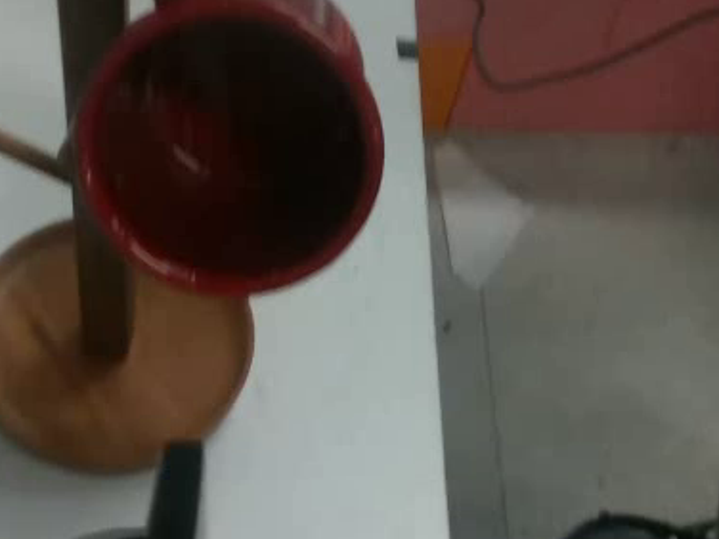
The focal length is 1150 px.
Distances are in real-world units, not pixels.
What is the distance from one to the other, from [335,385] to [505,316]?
79.9cm

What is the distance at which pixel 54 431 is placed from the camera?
1.815 feet

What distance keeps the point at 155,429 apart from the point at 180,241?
182 millimetres

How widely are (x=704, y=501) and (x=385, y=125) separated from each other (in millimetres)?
752

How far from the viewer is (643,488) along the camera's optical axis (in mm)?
1286

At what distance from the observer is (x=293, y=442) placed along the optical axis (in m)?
0.58

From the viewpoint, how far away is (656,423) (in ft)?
4.36

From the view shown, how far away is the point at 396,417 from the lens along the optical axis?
60.0 cm

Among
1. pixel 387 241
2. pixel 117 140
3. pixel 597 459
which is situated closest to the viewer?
pixel 117 140

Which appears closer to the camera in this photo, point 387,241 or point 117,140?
point 117,140

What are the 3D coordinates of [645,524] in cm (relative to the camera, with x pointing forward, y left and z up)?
(105.3, -25.0, -22.5)

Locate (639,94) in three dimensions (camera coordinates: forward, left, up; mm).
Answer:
(1481, -347, 218)

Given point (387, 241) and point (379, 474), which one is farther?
point (387, 241)

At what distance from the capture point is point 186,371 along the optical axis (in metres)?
0.58

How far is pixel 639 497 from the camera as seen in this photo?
50.45 inches

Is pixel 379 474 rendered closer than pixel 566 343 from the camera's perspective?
Yes

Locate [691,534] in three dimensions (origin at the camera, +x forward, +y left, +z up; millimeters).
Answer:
(1036, -285, -229)

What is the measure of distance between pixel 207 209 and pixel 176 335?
0.543ft

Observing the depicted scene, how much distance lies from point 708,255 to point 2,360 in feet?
3.56

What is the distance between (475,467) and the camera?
50.31 inches

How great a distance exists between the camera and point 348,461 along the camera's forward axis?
0.58 m

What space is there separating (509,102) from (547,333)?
0.30m

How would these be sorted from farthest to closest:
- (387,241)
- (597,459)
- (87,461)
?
(597,459), (387,241), (87,461)
